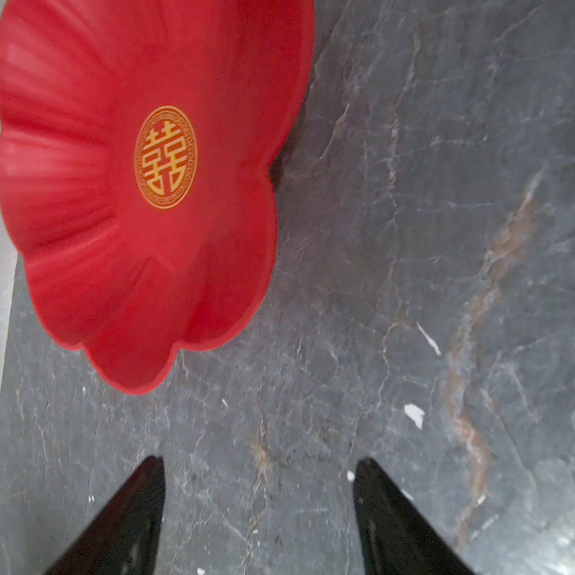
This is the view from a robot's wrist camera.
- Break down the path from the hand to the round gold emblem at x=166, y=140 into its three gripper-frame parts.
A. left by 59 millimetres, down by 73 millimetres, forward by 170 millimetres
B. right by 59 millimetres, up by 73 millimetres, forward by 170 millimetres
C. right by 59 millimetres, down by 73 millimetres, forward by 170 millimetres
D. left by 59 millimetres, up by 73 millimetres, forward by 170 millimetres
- D.
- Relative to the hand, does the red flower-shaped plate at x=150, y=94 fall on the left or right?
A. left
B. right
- A.
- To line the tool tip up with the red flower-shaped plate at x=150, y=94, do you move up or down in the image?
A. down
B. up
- B.
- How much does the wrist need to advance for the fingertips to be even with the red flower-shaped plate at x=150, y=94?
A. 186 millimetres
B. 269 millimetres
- A.
